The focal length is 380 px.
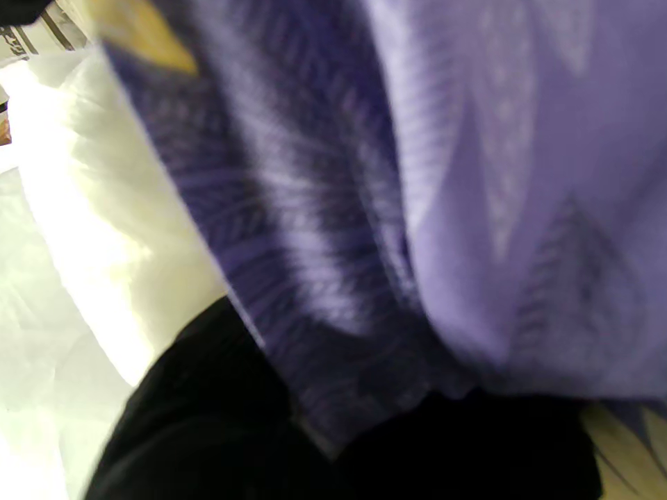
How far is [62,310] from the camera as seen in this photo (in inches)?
23.01

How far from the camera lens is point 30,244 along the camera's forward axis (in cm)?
63.5

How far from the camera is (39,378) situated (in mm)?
526

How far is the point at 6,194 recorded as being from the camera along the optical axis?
2.144 feet

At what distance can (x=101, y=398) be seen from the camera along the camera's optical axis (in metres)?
0.51

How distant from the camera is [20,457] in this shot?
0.47 m

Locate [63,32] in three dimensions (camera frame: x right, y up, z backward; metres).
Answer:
(-0.864, 0.696, -1.261)

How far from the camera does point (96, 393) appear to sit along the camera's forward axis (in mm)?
513

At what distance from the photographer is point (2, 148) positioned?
41.72 inches

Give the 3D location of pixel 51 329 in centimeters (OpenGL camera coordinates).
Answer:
(-41.6, -11.8, -56.7)

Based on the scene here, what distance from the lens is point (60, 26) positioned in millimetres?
1269
